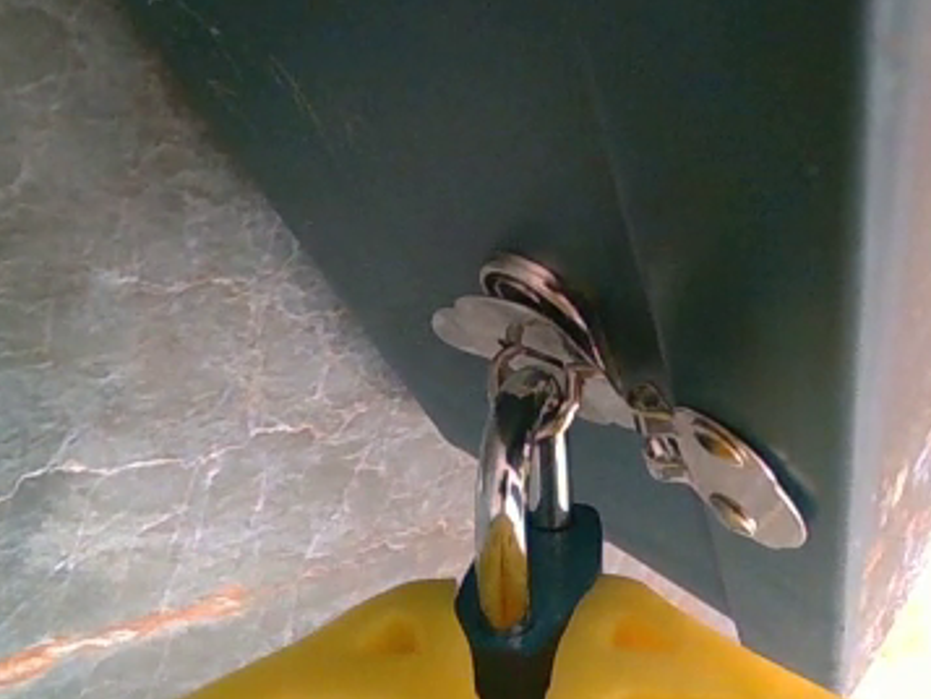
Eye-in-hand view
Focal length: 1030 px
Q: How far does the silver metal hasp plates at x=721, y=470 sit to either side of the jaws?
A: Right 1.8 centimeters
